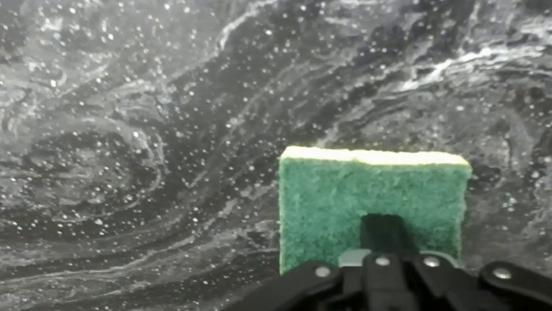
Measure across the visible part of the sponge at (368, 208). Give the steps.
Real size ~ 7.2 cm
Opposite edges: (278, 210), (466, 207)
Apparent size = sqrt((466 - 278)**2 + (210 - 207)**2) = 188 px
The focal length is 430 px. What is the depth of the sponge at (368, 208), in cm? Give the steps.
Distance = focal length * real size / apparent size = 430 * 7.2 / 188 = 16.5 cm
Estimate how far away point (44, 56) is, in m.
0.168
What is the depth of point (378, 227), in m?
0.155
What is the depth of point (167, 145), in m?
0.178
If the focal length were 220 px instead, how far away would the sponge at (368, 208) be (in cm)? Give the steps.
Distance = focal length * real size / apparent size = 220 * 7.2 / 188 = 8.4 cm
